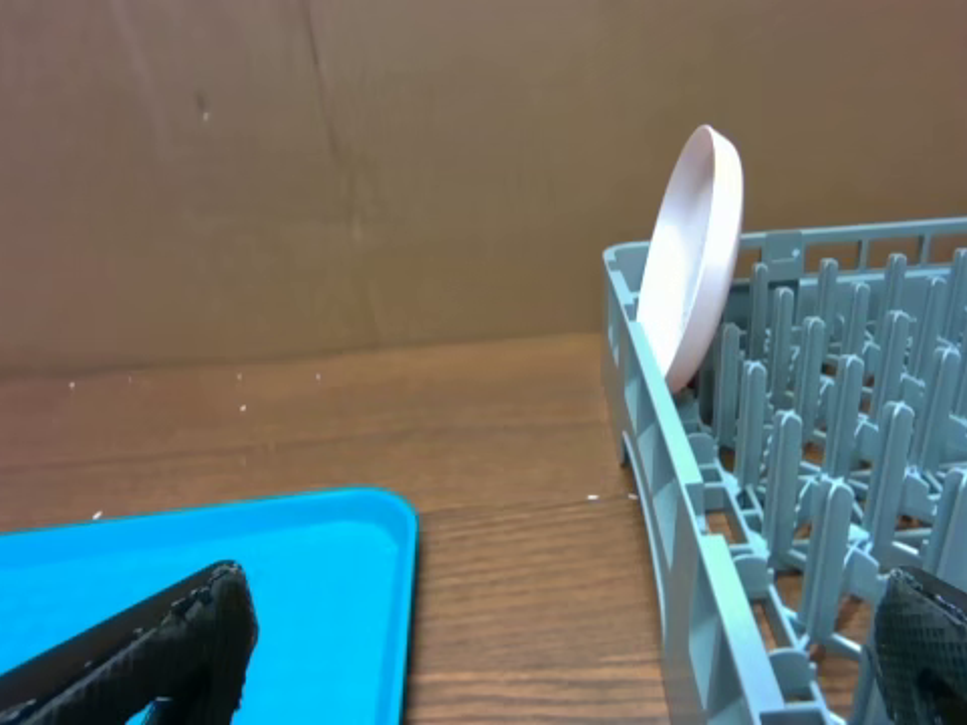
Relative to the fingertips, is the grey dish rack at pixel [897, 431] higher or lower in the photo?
The grey dish rack at pixel [897, 431] is higher in the photo.
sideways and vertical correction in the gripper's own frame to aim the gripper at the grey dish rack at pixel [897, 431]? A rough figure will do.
The sideways and vertical offset from the gripper's axis to the grey dish rack at pixel [897, 431] is 15 cm right and 9 cm down.
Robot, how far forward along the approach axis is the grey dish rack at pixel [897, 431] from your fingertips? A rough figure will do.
The grey dish rack at pixel [897, 431] lies ahead of the gripper tips, along the gripper axis, by 19 cm.
